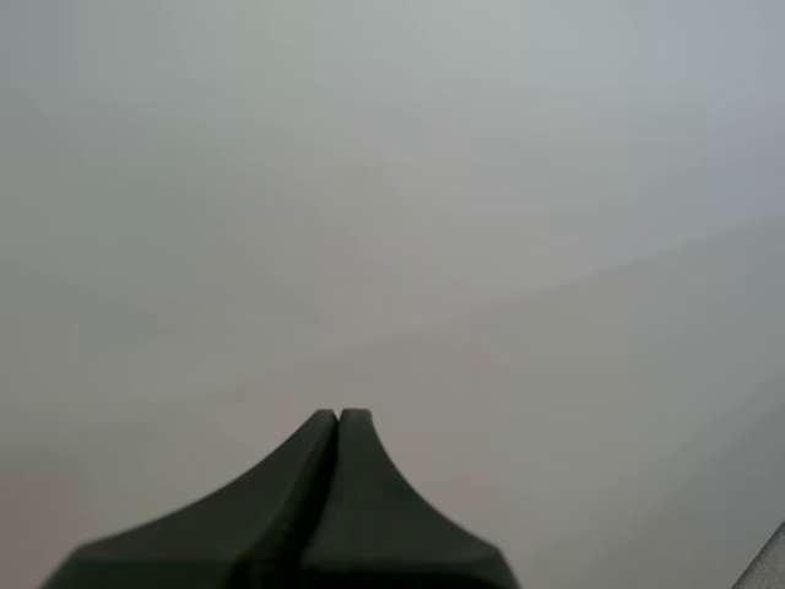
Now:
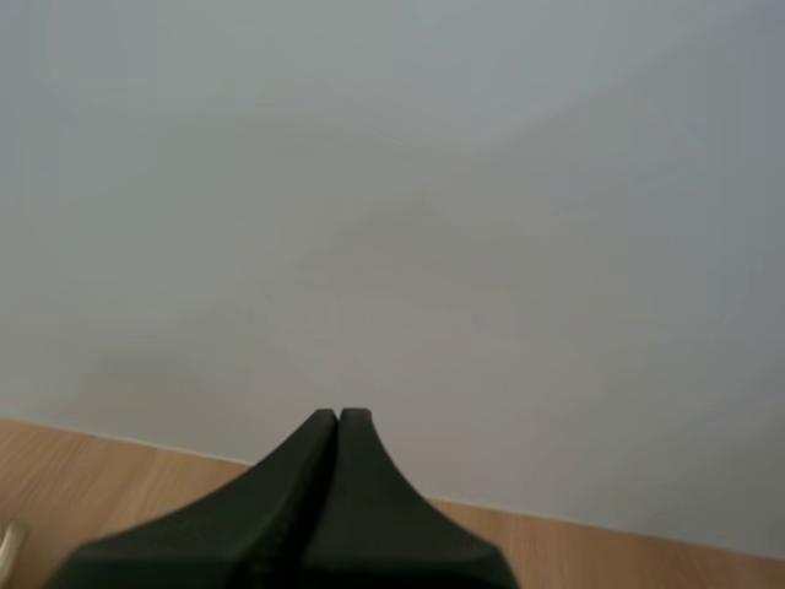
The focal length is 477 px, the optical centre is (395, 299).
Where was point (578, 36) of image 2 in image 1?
[422, 283]
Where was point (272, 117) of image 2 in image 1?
[152, 292]
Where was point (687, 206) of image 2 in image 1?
[496, 418]
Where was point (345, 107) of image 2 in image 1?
[222, 297]
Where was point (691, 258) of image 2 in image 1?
[497, 457]
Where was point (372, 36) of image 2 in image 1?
[256, 249]
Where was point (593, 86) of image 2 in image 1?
[430, 320]
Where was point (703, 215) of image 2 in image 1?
[507, 425]
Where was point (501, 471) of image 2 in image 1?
out of view
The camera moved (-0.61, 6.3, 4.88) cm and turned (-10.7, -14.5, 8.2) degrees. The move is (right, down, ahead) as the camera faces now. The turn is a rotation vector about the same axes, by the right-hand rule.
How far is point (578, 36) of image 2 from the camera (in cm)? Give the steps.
In image 1: (422, 283)
Lens distortion: small
Without the rotation = (422, 283) rotated by (10.7, 14.5, -8.2) degrees = (540, 176)
Shift in y = 176 − 36 = 140 px
Pixels from centre = 176 − 299 = -123 px
Depth = (focal length × move down − pixels from centre × move ahead) / shift = (477 × 6.3 − (-123) × 4.88) / 140 = (3005.1 − (-600.24)) / 140 = 3605.34 / 140 = 25.8 cm
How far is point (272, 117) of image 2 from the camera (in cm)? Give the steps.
In image 1: (152, 292)
Lens distortion: small
Without the rotation = (152, 292) rotated by (10.7, 14.5, -8.2) degrees = (282, 230)
Shift in y = 230 − 117 = 113 px
Pixels from centre = 230 − 299 = -69 px
Depth = (focal length × move down − pixels from centre × move ahead) / shift = (477 × 6.3 − (-69) × 4.88) / 113 = (3005.1 − (-336.72)) / 113 = 3341.82 / 113 = 29.6 cm
